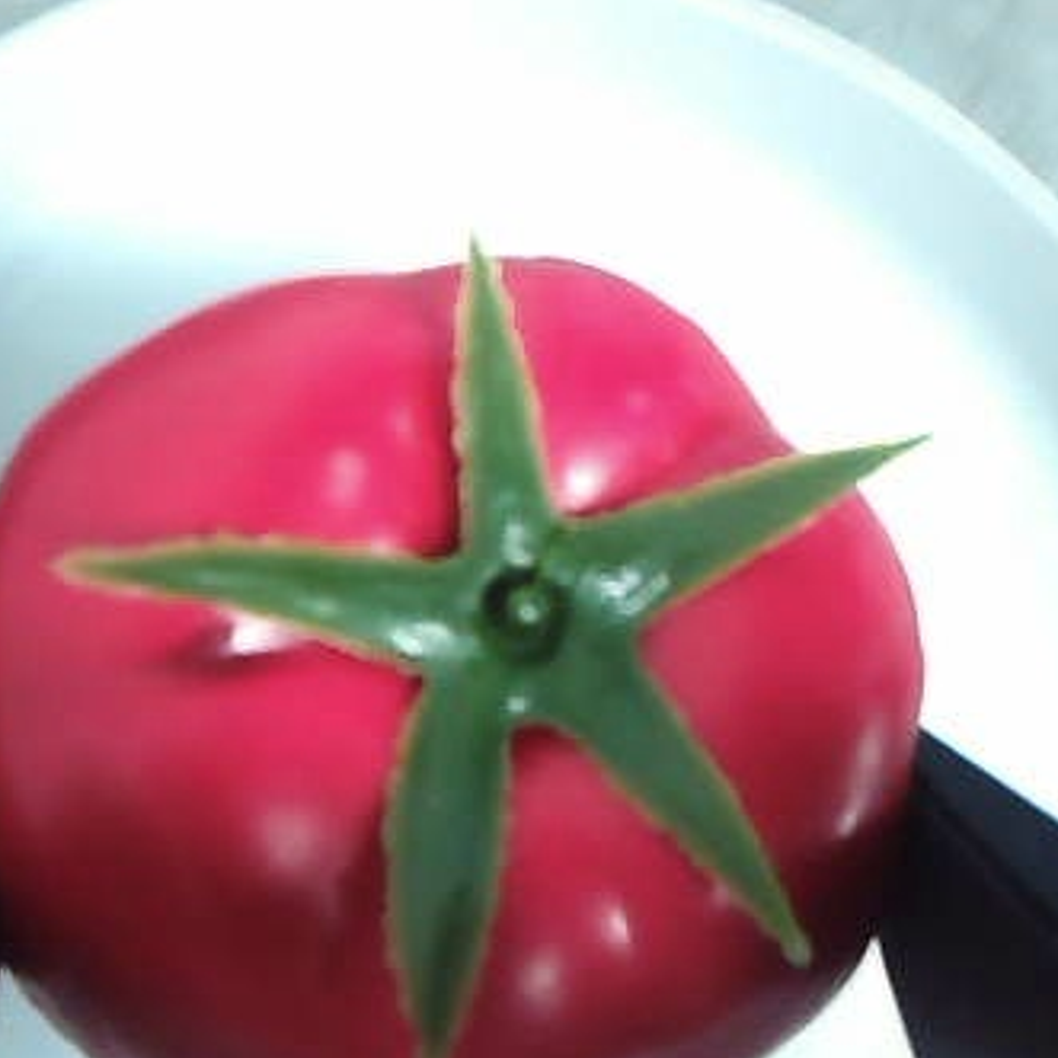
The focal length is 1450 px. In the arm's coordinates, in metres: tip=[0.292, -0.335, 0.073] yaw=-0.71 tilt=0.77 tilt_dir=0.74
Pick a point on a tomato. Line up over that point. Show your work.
Tomato: at (423, 727)
Spot straight below the gripper: (457, 756)
Offset right in the picture ≈ -0.004 m
Offset up in the picture ≈ -0.001 m
Picture right, in the arm's axes = (cos(yaw), sin(yaw)) = (cos(-0.71), sin(-0.71)) = (0.758, -0.652)
Picture up, in the arm's axes = (-sin(yaw), cos(yaw)) = (0.652, 0.758)
Move = offset right × picture right + offset up × picture up = -0.004 × (0.758, -0.652) + (-0.001) × (0.652, 0.758) = (-0.004, 0.002) m
Goal = tip + move = (0.292, -0.335) + (-0.004, 0.002) = (0.288, -0.333) m
Length of the move = √((-0.004)² + 0.002²) = 0.004 m
Lined up before the move (within 0.02 m)? 0.004 < 0.02, so yes
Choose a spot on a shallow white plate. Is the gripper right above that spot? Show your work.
Shallow white plate: at (359, 119)
Spot straight below the gripper: (457, 756)
Offset right in the picture ≈ -0.008 m
Offset up in the picture ≈ 0.088 m
Picture right, in the arm's axes = (cos(yaw), sin(yaw)) = (cos(-0.71), sin(-0.71)) = (0.758, -0.652)
Picture up, in the arm's axes = (-sin(yaw), cos(yaw)) = (0.652, 0.758)
Move = offset right × picture right + offset up × picture up = -0.008 × (0.758, -0.652) + 0.088 × (0.652, 0.758) = (0.051, 0.072) m
Goal = tip + move = (0.292, -0.335) + (0.051, 0.072) = (0.343, -0.263) m
Length of the move = √(0.051² + 0.072²) = 0.088 m
Lined up (within 0.02 m)? 0.088 ≥ 0.02, so no
